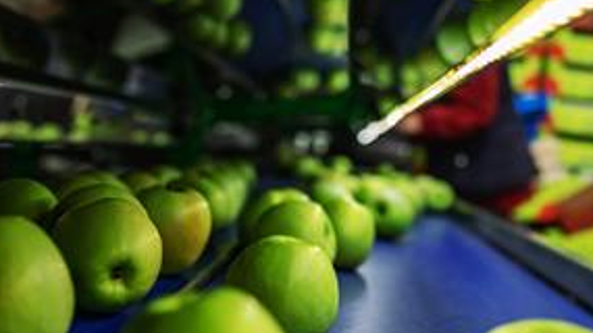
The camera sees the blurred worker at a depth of 3.7 m.
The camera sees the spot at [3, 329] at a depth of 1.3 m.
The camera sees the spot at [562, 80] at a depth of 4.1 m.
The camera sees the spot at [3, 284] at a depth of 1.3 m.
